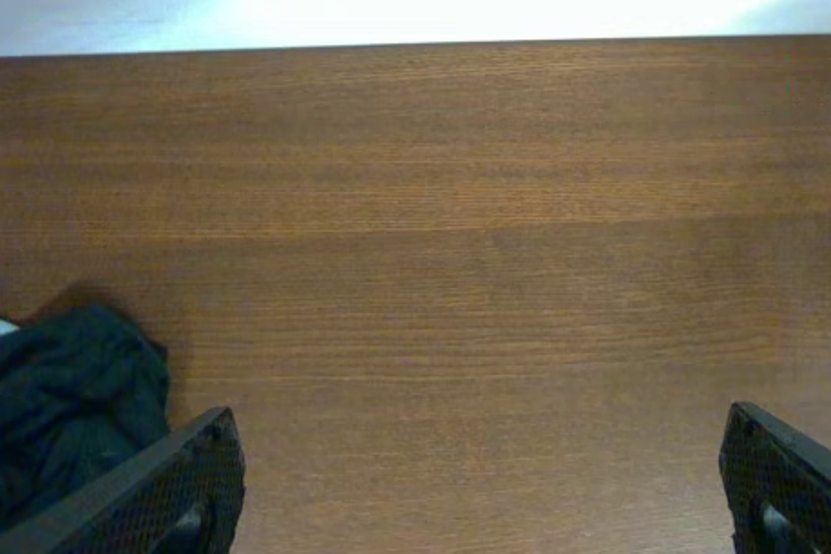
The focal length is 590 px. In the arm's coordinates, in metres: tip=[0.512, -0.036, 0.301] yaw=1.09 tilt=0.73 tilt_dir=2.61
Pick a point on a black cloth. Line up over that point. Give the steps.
Black cloth: pixel (60, 419)
Where the gripper would land: (464, 401)
Gap right in the image ≈ -0.248 m
Gap up in the image ≈ -0.012 m
Image right, in the arm's axes = (cos(yaw), sin(yaw)) = (cos(1.09), sin(1.09)) = (0.462, 0.887)
Image up, in the arm's axes = (-sin(yaw), cos(yaw)) = (-0.887, 0.462)
Move = gap right · image right + gap up · image up = -0.248 · (0.462, 0.887) + (-0.012) · (-0.887, 0.462) = (-0.104, -0.226) m
New position = tip + move = (0.512, -0.036) + (-0.104, -0.226) = (0.408, -0.262) m
Distance to move = √((-0.104)² + (-0.226)²) = 0.249 m
Lined up before moving (within 0.02 m)? 0.249 ≥ 0.02, so no
